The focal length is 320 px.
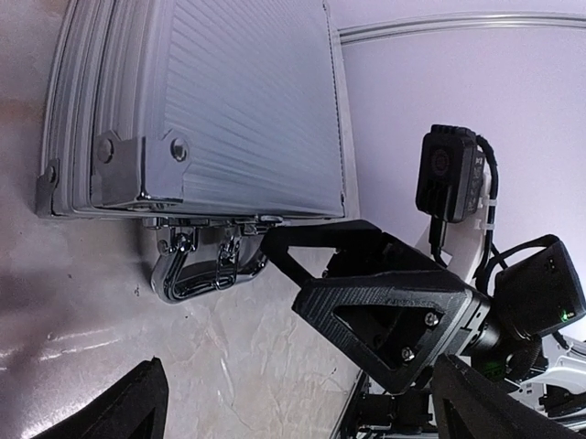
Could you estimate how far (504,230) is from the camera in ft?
1.927

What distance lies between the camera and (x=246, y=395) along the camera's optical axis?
211 mm

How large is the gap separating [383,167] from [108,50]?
65.6 cm

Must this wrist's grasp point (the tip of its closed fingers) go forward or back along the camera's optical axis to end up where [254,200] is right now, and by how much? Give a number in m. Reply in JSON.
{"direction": "forward", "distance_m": 0.027}

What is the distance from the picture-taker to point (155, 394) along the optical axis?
0.086 m

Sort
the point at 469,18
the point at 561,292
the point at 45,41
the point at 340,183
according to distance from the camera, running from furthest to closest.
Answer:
the point at 469,18 > the point at 340,183 > the point at 561,292 > the point at 45,41

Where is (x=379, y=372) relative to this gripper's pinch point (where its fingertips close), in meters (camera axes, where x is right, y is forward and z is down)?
(0.040, 0.045, 0.022)

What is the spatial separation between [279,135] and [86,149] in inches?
3.48

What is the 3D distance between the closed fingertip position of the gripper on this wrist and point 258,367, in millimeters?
154

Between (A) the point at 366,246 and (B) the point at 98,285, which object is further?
(A) the point at 366,246

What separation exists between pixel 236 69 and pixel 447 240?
0.153 m

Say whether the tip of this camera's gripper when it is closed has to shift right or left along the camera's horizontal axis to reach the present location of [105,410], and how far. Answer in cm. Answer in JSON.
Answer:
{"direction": "left", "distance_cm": 4.8}

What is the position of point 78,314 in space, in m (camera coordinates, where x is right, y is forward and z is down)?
(-0.085, 0.104, 0.037)

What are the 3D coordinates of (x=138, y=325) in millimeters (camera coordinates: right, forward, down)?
(-72, 134, 49)

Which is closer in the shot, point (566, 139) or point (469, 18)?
point (566, 139)

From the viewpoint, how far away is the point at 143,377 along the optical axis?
81 millimetres

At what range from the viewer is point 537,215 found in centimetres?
55.6

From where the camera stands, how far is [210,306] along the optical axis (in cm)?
18.6

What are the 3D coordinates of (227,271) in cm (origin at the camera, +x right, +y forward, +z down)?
(-3.9, 18.6, 3.0)

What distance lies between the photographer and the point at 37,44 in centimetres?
8.4

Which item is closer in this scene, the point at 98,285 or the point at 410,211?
the point at 98,285

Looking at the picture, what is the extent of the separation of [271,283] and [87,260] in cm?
16.9

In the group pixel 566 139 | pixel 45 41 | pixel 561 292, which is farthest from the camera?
pixel 566 139

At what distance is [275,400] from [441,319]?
181 millimetres

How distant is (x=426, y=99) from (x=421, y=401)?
605mm

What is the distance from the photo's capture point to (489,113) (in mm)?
582

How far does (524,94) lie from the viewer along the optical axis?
545 millimetres
